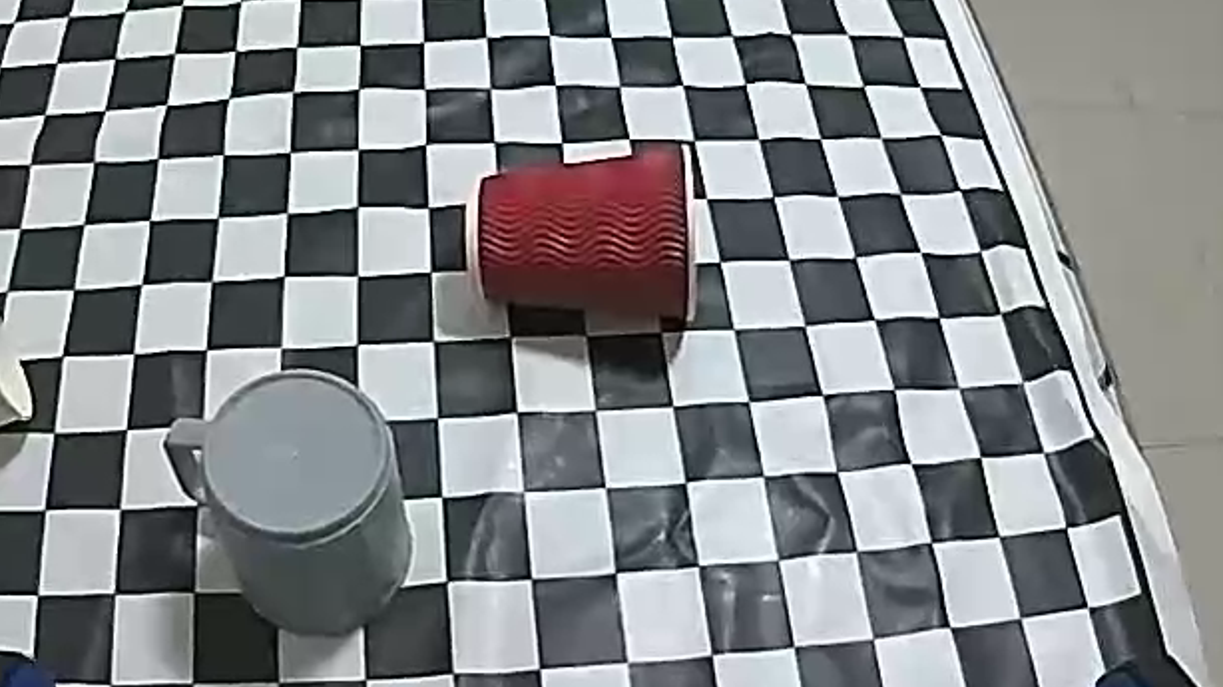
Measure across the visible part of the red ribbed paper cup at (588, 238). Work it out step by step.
Real size ~ 10.4 cm
Opposite edges: (471, 238), (692, 238)
Apparent size = 692 - 471 = 221 px
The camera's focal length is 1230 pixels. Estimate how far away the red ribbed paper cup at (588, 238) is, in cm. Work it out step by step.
Distance from the camera = focal length * real size / apparent size = 1230 * 10.4 / 221 = 57.9 cm
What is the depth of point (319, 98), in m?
0.699
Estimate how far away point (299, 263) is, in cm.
63.1
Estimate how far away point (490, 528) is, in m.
0.556
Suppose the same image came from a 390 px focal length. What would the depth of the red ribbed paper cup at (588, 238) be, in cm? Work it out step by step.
Distance from the camera = focal length * real size / apparent size = 390 * 10.4 / 221 = 18.4 cm
